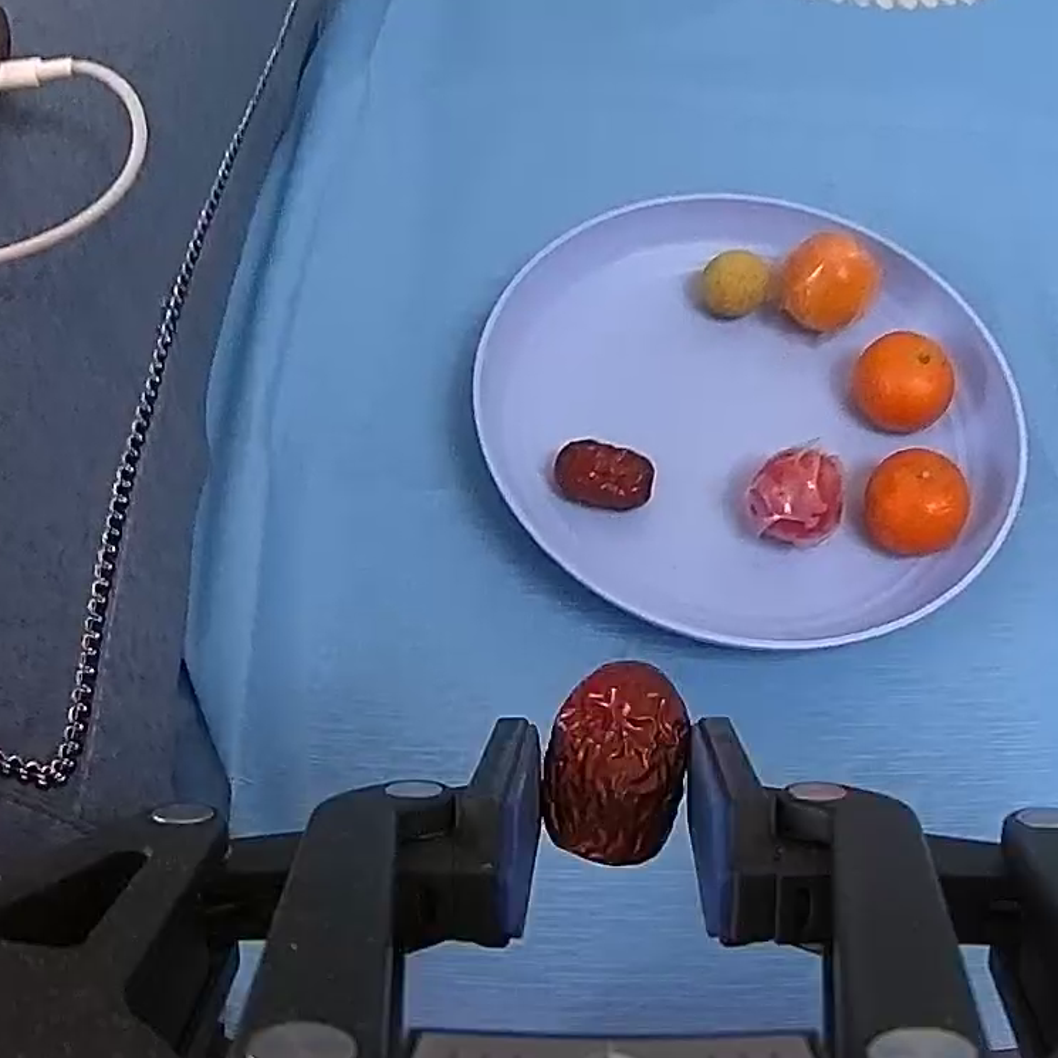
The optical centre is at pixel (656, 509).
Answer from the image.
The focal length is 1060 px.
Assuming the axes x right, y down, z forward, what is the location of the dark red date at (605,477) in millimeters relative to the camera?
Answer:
(-5, -3, 353)
